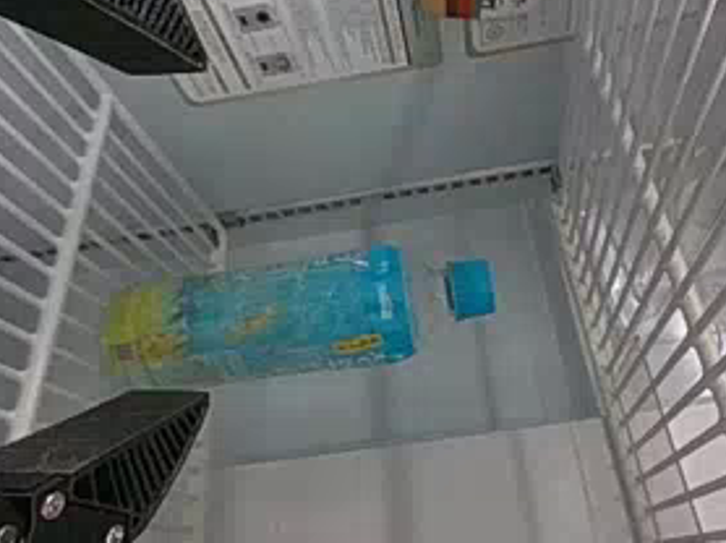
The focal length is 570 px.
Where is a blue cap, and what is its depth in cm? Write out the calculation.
Pixel: (468, 280)
Opposite edges: (467, 263), (472, 317)
Size in pixels = √((472 - 467)² + (317 - 263)²) = 54 px
Physical size ≈ 2.8 cm
Distance = focal length × physical size / size in pixels = 570 × 2.8 / 54 = 29.6 cm
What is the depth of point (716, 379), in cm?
21.3
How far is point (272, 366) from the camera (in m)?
0.291
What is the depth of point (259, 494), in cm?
38.1
